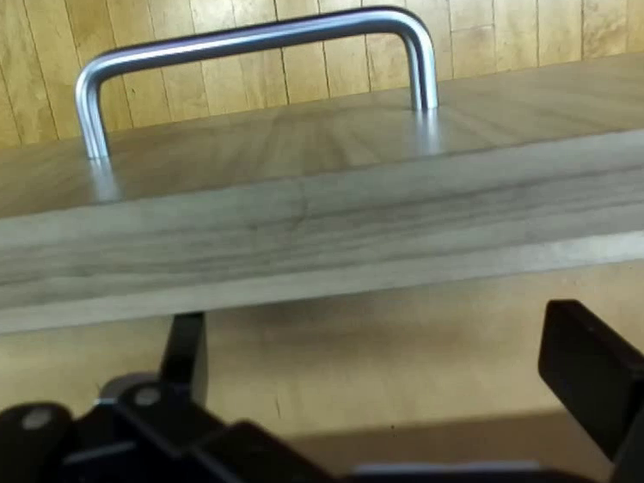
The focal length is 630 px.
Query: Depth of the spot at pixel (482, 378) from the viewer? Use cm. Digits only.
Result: 26.7
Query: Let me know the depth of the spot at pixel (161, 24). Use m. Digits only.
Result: 0.809
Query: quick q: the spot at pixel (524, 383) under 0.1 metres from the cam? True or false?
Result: false
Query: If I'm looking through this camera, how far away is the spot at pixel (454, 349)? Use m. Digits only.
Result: 0.264
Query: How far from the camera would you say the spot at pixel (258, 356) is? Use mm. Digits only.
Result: 261
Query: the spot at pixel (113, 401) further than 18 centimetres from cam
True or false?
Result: false
